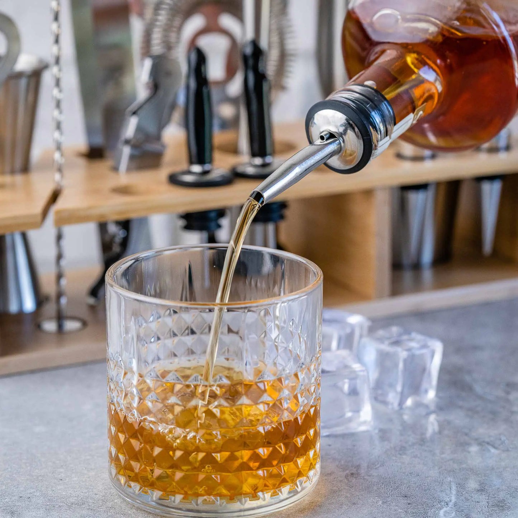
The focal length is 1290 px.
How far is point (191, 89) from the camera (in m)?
0.643
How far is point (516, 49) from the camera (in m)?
0.503
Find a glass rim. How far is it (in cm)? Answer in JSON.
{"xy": [210, 305], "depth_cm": 46.5}
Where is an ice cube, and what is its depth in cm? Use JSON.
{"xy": [401, 367], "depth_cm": 57.8}
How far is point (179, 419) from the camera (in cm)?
47.8
